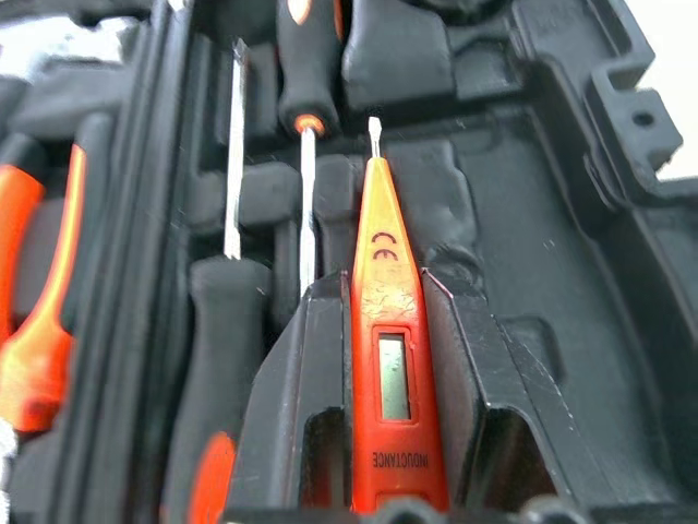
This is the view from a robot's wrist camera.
From the camera, how far is the point at [127, 354]?
Approximately 4.2 inches.
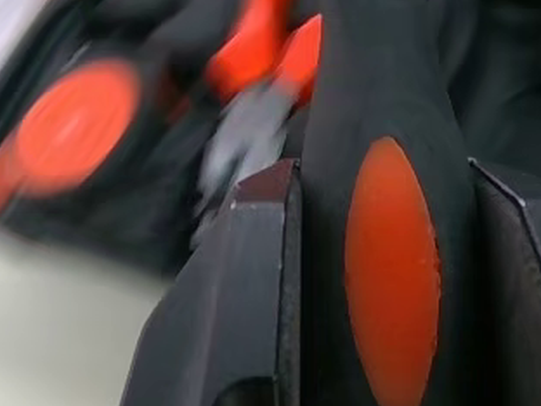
From the camera, how far is the point at [387, 54]?
Approximately 3.4 inches.
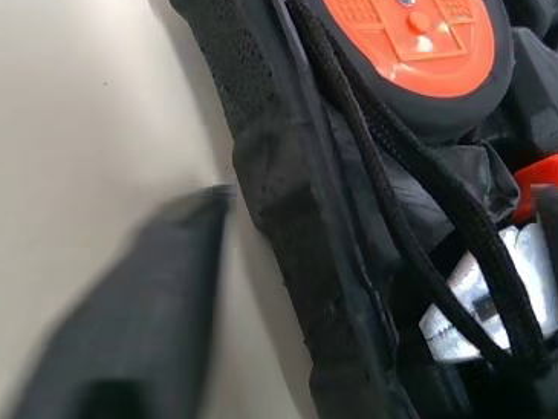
From the camera, how far is the point at [551, 194]?
Approximately 4.3 inches.
